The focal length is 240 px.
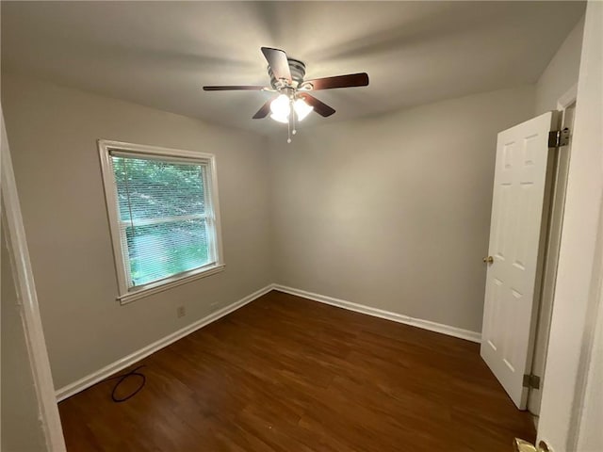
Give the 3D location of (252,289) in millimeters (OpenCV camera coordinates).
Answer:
(-718, 923, 3537)

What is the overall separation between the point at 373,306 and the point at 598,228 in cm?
281

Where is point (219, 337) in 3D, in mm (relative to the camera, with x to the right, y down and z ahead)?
(-892, 1208, 2639)

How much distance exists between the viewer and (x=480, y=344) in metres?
2.30

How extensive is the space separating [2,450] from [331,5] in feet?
5.68

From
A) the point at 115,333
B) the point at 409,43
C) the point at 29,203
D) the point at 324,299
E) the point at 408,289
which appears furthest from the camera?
the point at 324,299

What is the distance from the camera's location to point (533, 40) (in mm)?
1435

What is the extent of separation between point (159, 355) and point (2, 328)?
243 cm

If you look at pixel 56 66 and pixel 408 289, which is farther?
pixel 408 289

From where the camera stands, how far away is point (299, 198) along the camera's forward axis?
3447 mm

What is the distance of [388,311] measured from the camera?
2.94 m

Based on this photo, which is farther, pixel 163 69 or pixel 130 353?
pixel 130 353

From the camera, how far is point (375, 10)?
1192 mm

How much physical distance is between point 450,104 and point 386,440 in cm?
277

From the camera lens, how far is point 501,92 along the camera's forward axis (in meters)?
2.10

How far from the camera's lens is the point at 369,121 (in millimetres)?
2760

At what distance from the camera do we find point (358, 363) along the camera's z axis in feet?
7.21

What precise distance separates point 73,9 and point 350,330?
3125 mm

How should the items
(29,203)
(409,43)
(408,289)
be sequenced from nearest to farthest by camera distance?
(409,43)
(29,203)
(408,289)

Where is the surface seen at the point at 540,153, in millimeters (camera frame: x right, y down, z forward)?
(1464, -442, 1494)

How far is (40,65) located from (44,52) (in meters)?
0.20

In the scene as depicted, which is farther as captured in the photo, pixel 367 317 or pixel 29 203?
pixel 367 317

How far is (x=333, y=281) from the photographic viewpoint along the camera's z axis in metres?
3.33
